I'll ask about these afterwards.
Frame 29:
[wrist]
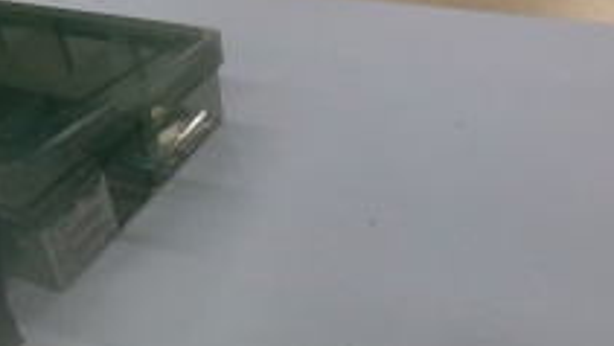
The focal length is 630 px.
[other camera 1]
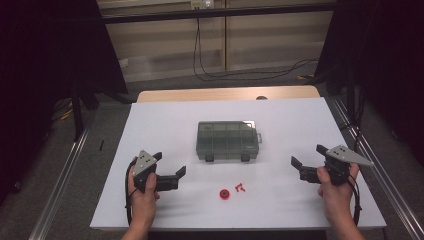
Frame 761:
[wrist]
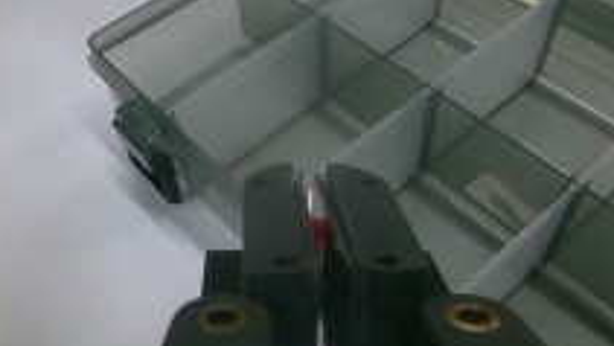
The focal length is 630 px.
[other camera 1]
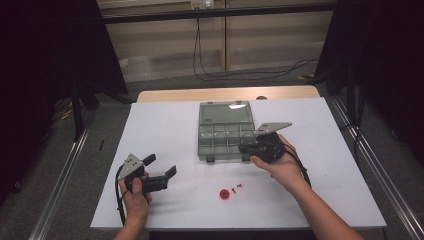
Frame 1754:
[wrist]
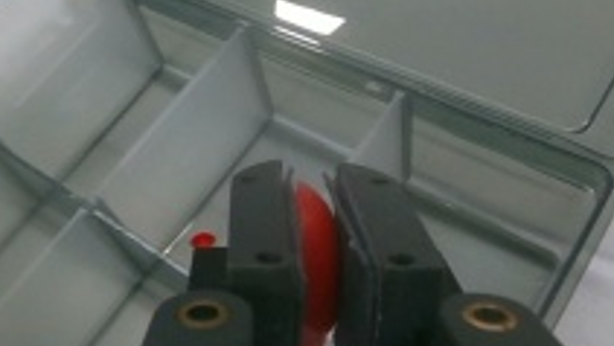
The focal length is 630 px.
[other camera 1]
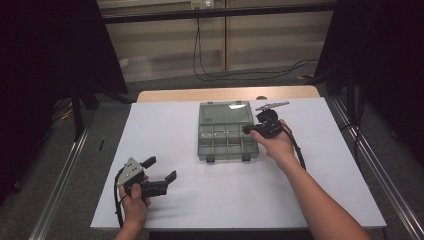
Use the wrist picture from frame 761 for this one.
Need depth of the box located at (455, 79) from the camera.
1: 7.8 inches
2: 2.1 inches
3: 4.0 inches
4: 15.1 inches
1
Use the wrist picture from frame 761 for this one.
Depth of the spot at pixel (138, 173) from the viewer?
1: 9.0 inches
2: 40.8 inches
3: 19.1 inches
1
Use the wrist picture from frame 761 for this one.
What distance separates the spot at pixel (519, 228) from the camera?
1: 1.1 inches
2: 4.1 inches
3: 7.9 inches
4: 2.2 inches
3
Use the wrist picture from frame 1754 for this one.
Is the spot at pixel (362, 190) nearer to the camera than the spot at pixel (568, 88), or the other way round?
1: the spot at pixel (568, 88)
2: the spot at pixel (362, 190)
2
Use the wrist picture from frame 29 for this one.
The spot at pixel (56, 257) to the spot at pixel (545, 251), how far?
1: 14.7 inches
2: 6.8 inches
2
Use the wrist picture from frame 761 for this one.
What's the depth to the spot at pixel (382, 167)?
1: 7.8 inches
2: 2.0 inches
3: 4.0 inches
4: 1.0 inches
1
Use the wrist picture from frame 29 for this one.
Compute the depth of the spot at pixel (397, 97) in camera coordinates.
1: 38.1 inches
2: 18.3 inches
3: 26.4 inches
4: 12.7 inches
4
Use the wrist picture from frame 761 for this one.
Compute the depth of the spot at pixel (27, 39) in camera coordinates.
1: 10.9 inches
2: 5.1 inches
1
